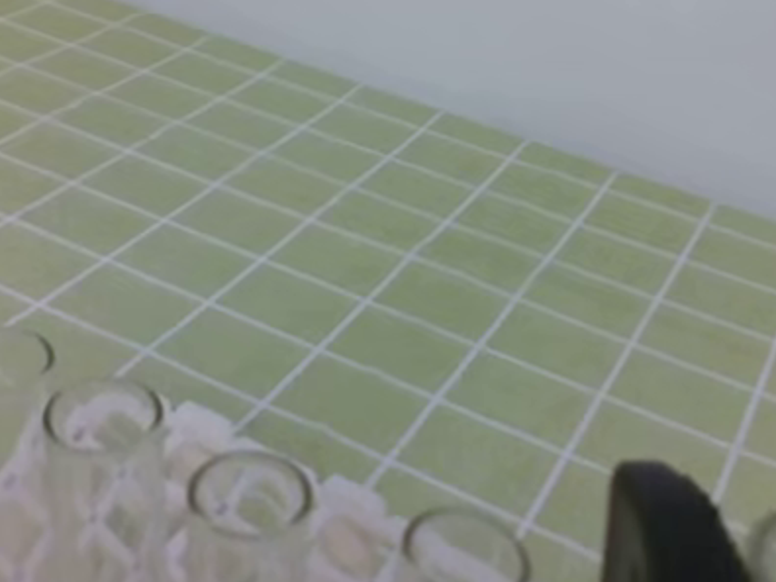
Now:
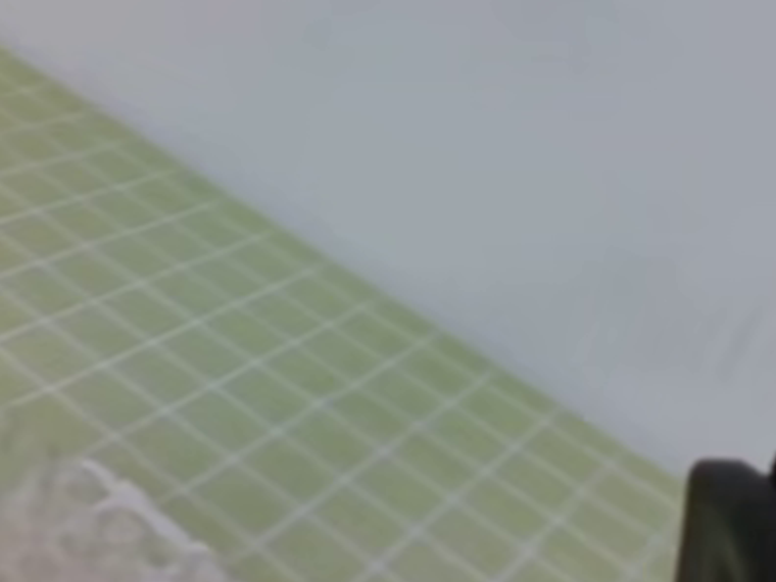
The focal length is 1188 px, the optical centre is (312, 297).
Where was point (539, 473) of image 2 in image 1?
[725, 285]
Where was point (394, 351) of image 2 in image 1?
[483, 174]
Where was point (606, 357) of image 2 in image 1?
[768, 118]
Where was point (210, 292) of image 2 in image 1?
[224, 147]
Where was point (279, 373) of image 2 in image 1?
[345, 227]
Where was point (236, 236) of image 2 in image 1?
[236, 77]
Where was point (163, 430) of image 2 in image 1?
[212, 329]
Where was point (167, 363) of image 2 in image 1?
[193, 243]
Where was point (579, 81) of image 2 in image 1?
out of view
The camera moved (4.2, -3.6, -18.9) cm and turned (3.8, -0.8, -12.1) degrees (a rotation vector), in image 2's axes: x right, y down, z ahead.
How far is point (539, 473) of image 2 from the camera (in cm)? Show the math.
In image 1: (725, 285)
Lens distortion: small
Corrected for the turn = (725, 285) rotated by (-3.8, 0.8, 12.1) degrees = (730, 453)
Parallax in x = 730 - 539 = 191 px
Pixels from centre = 730 - 312 = 418 px
Depth = (focal length * move right - pixels from centre * move ahead) / parallax = (1188 * 4.2 - 418 * (-18.9)) / 191 = (4989.6 - (-7900.2)) / 191 = 12889.8 / 191 = 67.5 cm
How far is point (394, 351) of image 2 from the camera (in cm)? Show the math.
In image 1: (483, 174)
Lens distortion: small
Corrected for the turn = (483, 174) rotated by (-3.8, 0.8, 12.1) degrees = (513, 293)
Parallax in x = 513 - 394 = 119 px
Pixels from centre = 513 - 312 = 201 px
Depth = (focal length * move right - pixels from centre * move ahead) / parallax = (1188 * 4.2 - 201 * (-18.9)) / 119 = (4989.6 - (-3798.9)) / 119 = 8788.5 / 119 = 73.9 cm
